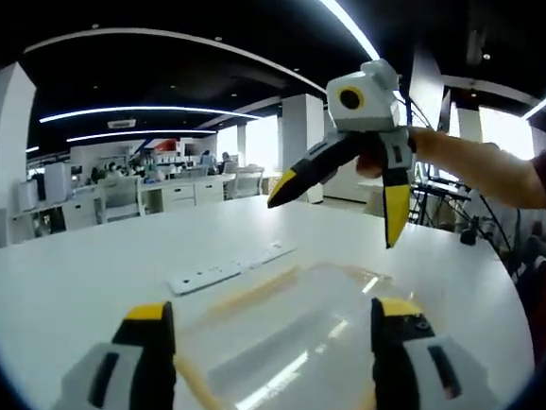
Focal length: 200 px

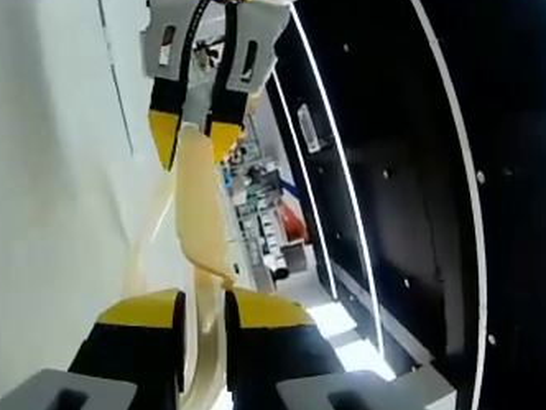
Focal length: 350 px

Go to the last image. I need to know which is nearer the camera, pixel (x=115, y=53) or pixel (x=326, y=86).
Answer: Depth-wise, of pixel (x=115, y=53) and pixel (x=326, y=86), the nearer is pixel (x=115, y=53).
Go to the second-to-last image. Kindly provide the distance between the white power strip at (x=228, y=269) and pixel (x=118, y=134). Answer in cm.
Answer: The white power strip at (x=228, y=269) and pixel (x=118, y=134) sit about 824 cm from each other.
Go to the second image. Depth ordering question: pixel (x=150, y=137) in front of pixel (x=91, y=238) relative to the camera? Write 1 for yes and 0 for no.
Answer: 0
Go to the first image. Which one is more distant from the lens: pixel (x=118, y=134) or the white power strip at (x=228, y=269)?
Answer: Looking at pixel (x=118, y=134) and the white power strip at (x=228, y=269), the one further back is pixel (x=118, y=134).
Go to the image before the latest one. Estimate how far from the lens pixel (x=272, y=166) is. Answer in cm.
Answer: Relative to the camera, pixel (x=272, y=166) sits at a depth of 650 cm.
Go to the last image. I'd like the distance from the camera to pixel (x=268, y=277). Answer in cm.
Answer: The range from the camera to pixel (x=268, y=277) is 487 cm.
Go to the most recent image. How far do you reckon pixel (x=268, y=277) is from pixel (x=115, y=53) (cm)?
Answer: A string stretched from pixel (x=268, y=277) to pixel (x=115, y=53) would measure 465 cm.
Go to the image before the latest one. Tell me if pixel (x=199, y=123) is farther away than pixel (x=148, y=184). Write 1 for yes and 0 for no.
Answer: 1
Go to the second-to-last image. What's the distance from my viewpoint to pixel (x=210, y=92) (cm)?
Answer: Looking through the camera, pixel (x=210, y=92) is about 425 cm away.
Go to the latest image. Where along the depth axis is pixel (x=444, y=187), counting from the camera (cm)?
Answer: The range from the camera to pixel (x=444, y=187) is 325 cm.
